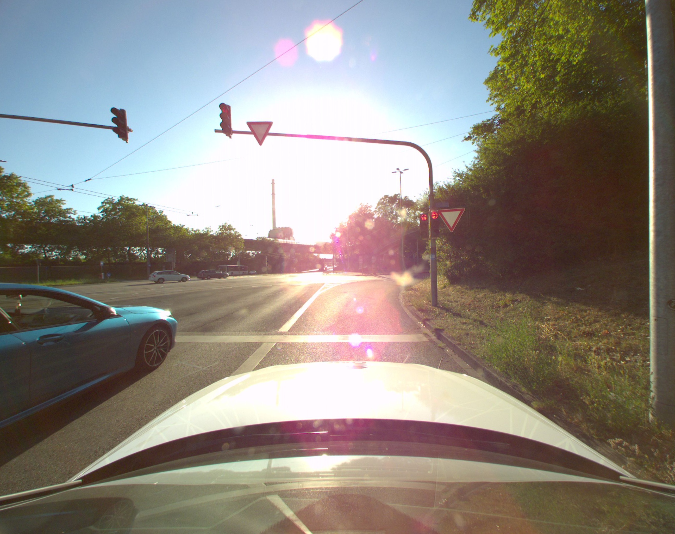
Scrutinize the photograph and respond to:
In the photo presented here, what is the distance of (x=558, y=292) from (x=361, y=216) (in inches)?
2941

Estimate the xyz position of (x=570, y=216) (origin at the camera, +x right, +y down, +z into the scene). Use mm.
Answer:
(7046, -1480, 7798)

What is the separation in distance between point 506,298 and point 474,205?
3.63 metres

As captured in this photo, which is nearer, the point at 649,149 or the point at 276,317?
the point at 649,149

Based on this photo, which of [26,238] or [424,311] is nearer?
[424,311]

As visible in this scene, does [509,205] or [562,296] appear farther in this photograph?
[509,205]

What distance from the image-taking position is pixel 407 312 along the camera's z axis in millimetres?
8157

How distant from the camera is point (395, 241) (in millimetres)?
57183

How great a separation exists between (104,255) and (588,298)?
7690 centimetres

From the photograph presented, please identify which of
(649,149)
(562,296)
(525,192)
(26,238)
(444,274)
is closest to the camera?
(649,149)

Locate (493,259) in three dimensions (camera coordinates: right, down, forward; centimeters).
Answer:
(560, -23, 936)

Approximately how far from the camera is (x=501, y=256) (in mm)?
8225

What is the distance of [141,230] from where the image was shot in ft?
186

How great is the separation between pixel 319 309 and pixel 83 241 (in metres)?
78.0

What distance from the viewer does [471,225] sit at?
9.38 metres

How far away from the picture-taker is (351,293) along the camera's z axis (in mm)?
13461

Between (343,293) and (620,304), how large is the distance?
411 inches

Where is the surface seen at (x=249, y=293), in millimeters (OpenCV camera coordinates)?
(-5452, 1614, 14926)

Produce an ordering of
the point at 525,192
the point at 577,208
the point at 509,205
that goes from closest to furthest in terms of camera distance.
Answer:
the point at 577,208 → the point at 525,192 → the point at 509,205

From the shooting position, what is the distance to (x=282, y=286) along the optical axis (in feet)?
63.5

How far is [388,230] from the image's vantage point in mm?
78473

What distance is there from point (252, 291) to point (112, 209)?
61908 mm

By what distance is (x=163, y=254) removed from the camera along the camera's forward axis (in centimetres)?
5943
